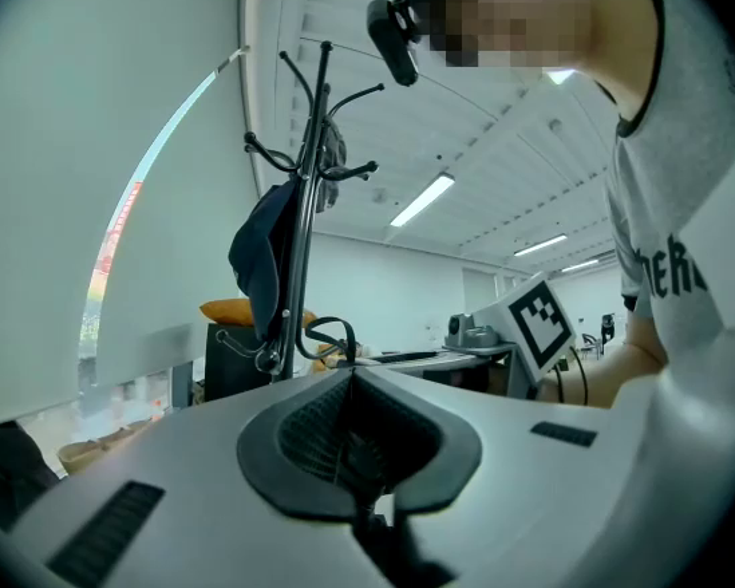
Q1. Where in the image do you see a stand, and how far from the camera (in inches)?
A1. column 307, row 206, 12.8 inches

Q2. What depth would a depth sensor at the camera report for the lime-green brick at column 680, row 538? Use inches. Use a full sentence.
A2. I'd need a view that shows the lime-green brick, and this one doesn't.

